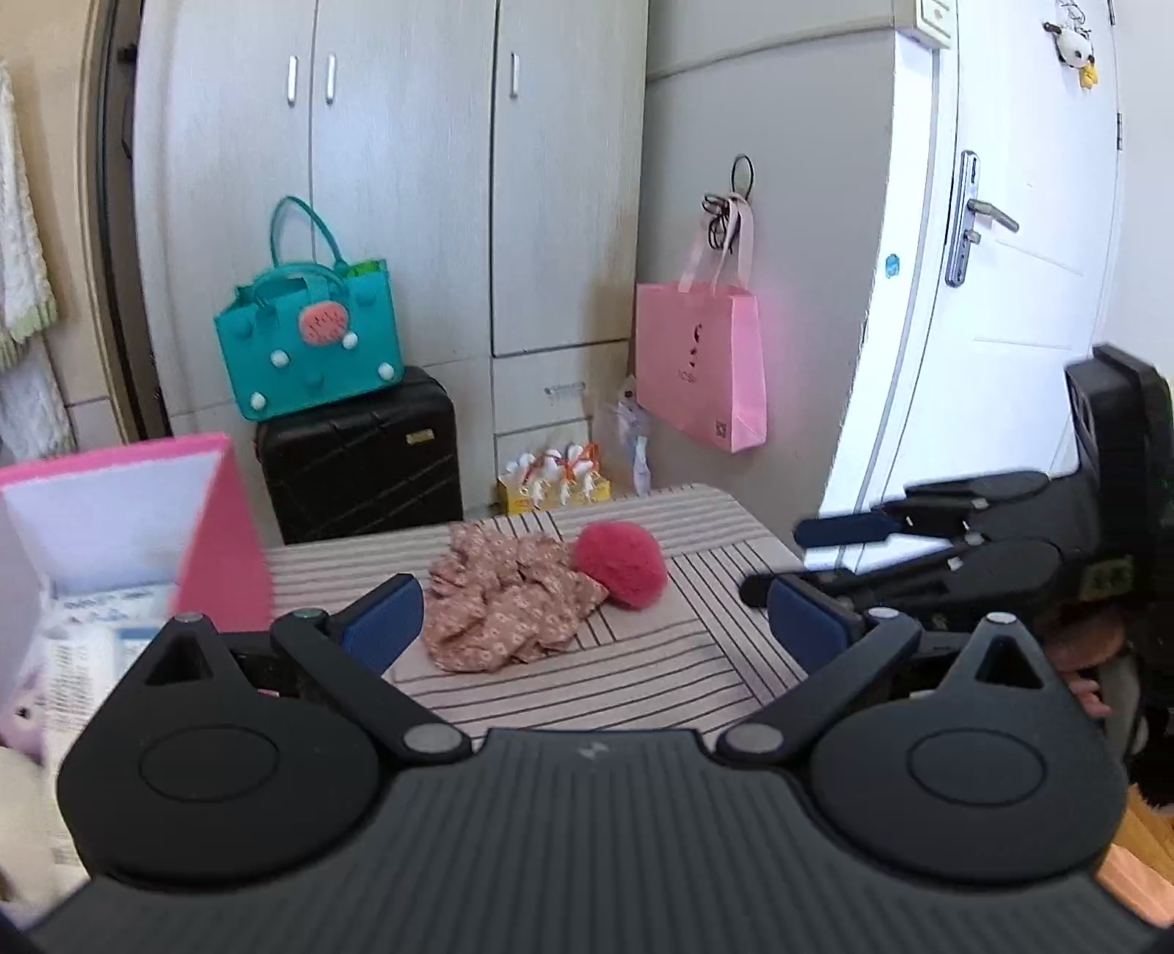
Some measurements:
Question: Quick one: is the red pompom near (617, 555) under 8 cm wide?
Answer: Yes

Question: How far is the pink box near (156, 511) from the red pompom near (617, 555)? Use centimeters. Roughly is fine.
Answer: 29 cm

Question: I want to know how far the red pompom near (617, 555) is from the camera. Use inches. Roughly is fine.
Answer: 12 in

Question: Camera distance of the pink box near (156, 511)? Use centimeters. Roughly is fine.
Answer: 26 cm

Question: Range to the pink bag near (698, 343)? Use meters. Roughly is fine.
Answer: 0.93 m

